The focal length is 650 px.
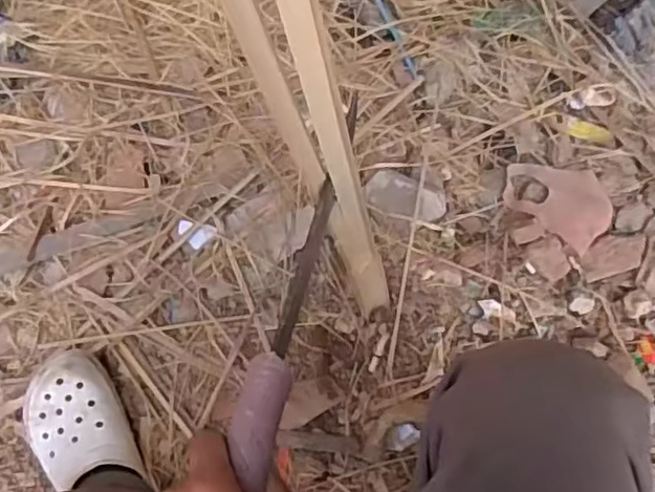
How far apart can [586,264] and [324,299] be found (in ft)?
1.11

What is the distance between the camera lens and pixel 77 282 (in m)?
0.79

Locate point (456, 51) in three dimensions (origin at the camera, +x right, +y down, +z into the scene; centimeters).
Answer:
(17.9, -27.0, 90.3)

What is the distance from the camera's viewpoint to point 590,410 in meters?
0.34

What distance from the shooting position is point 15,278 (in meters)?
0.78

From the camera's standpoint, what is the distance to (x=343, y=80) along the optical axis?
0.88 meters

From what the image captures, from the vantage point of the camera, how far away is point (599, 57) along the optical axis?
0.89 metres

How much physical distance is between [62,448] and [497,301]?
0.54 metres

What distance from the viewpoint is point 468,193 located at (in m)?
0.85

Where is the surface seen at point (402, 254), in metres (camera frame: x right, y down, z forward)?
(0.097, 0.010, 0.840)

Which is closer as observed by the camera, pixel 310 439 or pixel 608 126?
pixel 310 439

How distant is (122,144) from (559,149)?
57.9 centimetres

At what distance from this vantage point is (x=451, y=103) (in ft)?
2.93

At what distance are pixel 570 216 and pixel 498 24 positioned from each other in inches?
11.52

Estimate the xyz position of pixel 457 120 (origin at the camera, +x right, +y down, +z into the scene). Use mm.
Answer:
(176, -171, 883)

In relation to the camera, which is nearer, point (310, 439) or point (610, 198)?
point (310, 439)

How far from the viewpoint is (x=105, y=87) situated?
85.0cm

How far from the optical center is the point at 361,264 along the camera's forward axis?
0.67 meters

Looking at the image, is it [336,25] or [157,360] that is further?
[336,25]

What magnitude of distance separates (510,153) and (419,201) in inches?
5.52

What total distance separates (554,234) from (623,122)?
0.20 m
